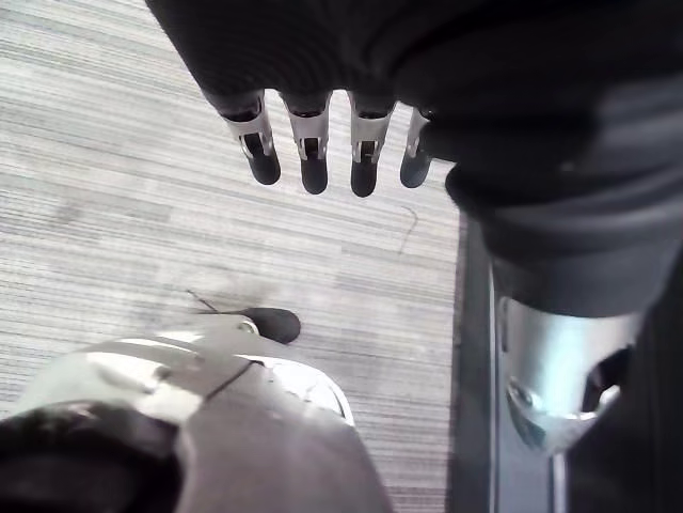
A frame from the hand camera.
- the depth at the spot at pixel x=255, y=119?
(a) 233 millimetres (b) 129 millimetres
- b
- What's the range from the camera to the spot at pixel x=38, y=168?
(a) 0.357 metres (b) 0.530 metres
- b
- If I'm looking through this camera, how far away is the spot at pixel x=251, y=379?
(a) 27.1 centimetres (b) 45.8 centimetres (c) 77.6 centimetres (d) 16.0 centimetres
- d
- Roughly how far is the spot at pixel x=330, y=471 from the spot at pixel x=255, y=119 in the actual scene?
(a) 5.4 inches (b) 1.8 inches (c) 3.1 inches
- a
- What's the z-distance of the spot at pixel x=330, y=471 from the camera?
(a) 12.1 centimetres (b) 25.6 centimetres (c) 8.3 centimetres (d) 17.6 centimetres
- a
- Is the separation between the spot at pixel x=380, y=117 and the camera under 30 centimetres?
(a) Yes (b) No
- a
